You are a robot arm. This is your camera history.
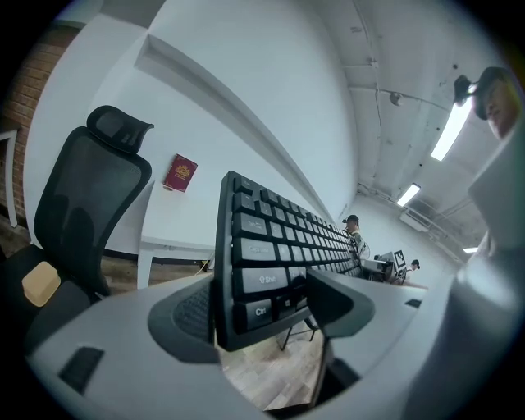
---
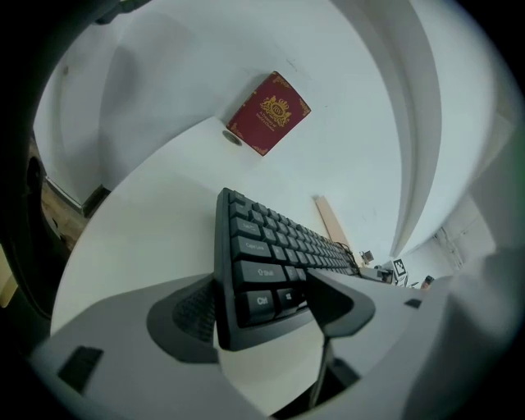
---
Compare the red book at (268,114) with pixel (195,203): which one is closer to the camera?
pixel (195,203)

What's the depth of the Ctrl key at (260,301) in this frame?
0.08 m

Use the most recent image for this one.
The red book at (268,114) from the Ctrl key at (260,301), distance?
0.42 m

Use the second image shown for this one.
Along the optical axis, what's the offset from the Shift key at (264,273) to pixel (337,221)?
0.38 m

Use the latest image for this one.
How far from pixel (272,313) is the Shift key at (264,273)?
0.03 m

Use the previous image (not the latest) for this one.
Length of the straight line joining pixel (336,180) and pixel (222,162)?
1.95 m

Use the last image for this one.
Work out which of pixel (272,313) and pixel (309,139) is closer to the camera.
pixel (272,313)

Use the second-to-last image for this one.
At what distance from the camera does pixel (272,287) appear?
0.09 m

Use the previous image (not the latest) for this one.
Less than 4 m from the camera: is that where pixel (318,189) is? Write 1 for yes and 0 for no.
1

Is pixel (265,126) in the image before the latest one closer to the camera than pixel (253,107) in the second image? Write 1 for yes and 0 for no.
0

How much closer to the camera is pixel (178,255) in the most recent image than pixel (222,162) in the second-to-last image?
0.78 m

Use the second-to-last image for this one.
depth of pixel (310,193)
1.89 m

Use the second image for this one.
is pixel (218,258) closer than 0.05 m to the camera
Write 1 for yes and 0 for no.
0

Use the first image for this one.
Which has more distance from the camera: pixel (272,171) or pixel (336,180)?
pixel (336,180)

